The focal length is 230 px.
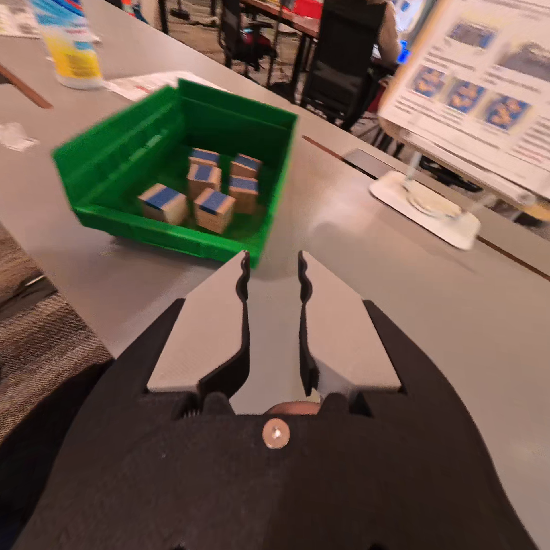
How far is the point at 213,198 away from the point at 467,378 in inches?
15.37

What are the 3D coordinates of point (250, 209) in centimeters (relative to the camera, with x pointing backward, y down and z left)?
(-36.0, -10.3, 3.9)

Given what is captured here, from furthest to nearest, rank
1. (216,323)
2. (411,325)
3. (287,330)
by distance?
(411,325)
(287,330)
(216,323)

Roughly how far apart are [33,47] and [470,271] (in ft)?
3.655

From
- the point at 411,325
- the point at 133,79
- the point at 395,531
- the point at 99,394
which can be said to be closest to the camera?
the point at 395,531

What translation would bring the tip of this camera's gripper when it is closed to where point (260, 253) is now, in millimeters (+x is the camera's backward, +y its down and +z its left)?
(-107, -10, 16)

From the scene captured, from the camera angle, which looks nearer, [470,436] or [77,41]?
[470,436]

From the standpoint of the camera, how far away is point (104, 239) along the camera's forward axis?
0.942 feet

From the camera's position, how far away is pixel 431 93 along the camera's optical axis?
14.00 inches

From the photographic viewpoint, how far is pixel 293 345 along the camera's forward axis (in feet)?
0.844

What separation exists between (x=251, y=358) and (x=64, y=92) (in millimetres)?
665

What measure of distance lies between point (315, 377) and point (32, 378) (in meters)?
1.173

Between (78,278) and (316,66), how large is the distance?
2.362 m

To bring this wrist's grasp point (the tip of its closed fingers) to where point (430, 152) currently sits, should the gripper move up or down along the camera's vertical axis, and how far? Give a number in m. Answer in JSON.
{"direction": "up", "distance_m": 0.182}

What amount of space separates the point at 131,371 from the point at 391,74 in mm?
2488

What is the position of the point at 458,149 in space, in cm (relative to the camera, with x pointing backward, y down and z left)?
(-35.3, -19.2, -28.1)

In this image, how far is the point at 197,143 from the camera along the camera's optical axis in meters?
0.449

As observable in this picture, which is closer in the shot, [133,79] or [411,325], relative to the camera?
[411,325]

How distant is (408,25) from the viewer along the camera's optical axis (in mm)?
1946

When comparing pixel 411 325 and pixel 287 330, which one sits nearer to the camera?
pixel 287 330

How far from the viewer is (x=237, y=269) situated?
11.3 centimetres

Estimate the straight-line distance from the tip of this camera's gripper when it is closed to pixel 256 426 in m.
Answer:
0.112

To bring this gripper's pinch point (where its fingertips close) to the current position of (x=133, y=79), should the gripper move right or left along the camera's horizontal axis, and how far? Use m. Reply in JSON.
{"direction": "left", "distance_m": 0.357}

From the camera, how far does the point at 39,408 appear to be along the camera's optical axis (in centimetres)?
32.9

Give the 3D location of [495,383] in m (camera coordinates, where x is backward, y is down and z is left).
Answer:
(-0.282, 0.133, -0.270)

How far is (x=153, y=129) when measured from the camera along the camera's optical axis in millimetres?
343

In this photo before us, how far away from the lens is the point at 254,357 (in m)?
0.240
